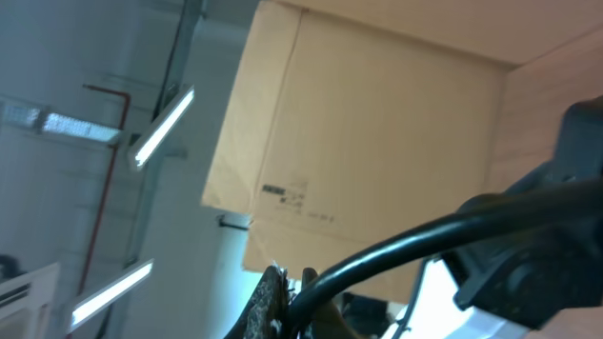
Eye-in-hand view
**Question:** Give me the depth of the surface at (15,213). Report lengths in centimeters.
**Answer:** 249.4

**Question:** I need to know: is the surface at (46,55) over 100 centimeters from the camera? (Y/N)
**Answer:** Y.

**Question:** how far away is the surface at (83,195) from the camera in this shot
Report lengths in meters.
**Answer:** 3.077

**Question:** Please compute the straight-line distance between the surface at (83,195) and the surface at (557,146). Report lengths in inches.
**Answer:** 147.1

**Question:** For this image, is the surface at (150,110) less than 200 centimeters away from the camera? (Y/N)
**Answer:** N.

